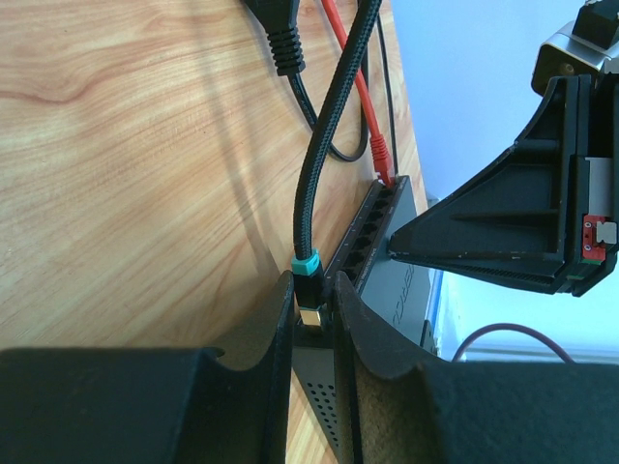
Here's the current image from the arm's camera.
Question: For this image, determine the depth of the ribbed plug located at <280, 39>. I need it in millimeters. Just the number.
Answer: 147

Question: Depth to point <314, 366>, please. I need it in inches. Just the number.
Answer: 6.0

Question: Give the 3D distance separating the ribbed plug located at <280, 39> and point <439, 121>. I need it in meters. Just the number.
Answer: 0.352

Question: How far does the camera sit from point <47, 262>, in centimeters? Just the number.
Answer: 7.8

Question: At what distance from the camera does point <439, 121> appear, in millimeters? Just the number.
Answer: 453

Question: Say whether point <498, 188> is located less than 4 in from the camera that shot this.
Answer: no

